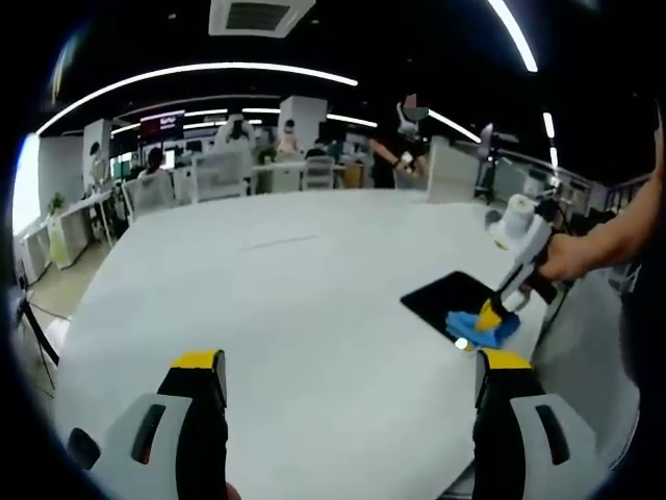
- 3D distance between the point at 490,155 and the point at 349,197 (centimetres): 166.0
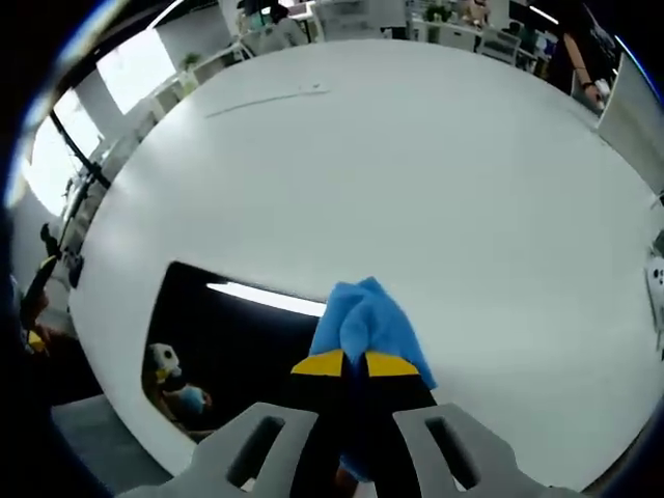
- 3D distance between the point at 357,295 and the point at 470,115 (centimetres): 30.6
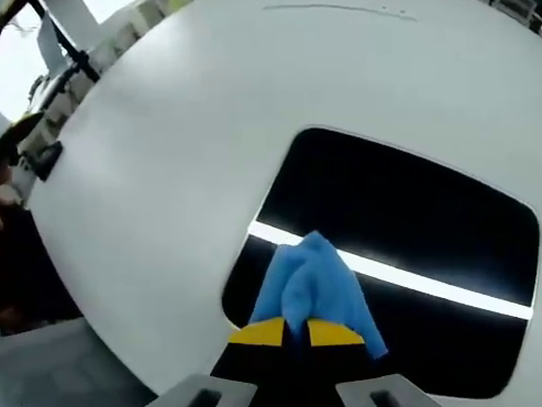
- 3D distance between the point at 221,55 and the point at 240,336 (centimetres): 34.0
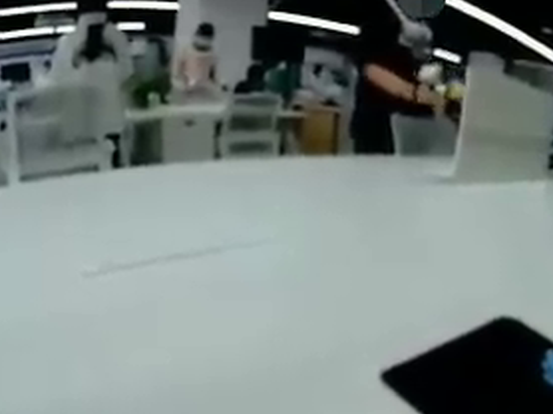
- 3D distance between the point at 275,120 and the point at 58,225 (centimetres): 281.6
